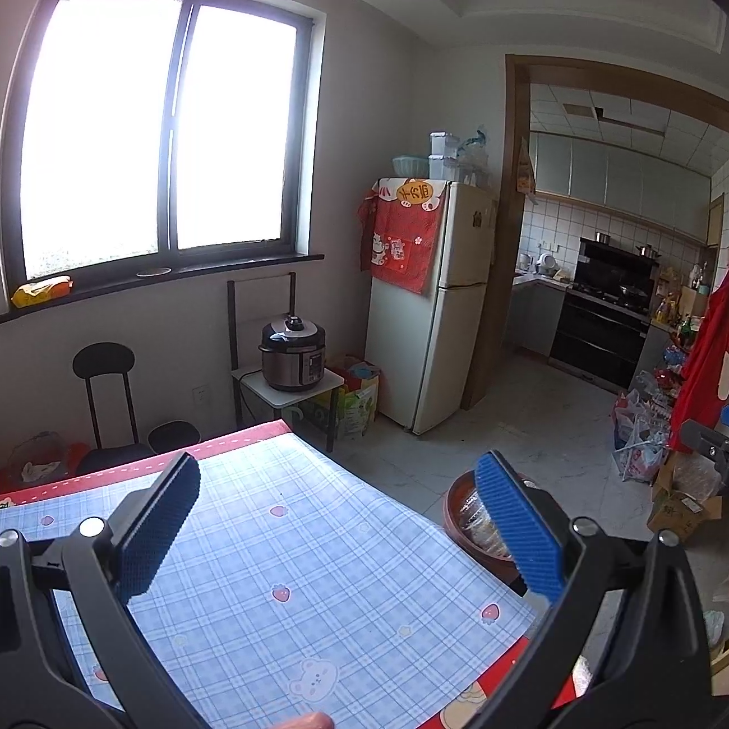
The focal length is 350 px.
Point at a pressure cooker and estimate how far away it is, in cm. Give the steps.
Location: (293, 345)
Edge pixels: (290, 391), (293, 315)
Span in pixels = sqrt((293 - 290)^2 + (391 - 315)^2) = 76 px
Real span ≈ 31.6 cm
Depth = focal length * real span / span in pixels = 350 * 31.6 / 76 = 145.5 cm
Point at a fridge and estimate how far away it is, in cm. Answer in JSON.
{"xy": [421, 337], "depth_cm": 170.4}
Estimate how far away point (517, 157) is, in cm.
153.7
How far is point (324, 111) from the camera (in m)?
1.416
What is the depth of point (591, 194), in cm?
236.0
